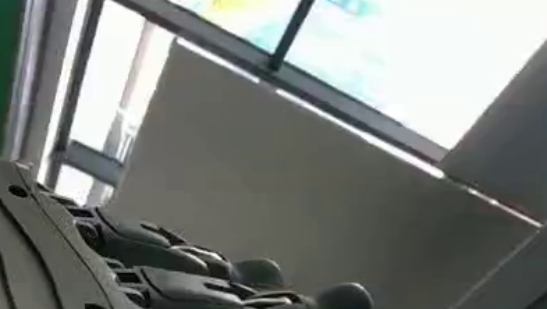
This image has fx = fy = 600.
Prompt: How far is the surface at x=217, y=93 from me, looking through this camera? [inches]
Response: 124.9 inches

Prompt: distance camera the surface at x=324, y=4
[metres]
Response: 2.947 metres

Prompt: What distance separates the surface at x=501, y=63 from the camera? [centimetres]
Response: 287.1 centimetres

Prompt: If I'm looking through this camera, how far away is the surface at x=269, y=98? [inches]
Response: 122.5 inches

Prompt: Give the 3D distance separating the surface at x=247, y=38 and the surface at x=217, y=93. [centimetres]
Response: 32.4 centimetres

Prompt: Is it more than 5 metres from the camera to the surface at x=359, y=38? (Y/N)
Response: N

